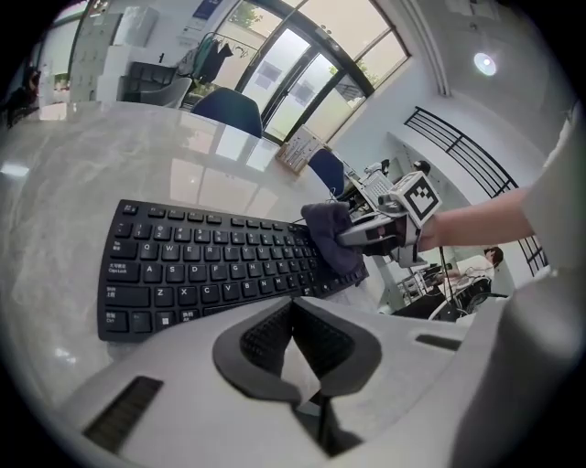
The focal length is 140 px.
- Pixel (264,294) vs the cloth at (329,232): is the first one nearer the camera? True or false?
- True.
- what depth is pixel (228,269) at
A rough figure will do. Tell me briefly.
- Close to 13 cm.
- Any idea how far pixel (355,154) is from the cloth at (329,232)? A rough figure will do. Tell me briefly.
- roughly 434 cm
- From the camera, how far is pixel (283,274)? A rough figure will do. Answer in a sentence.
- It's 17 cm away.
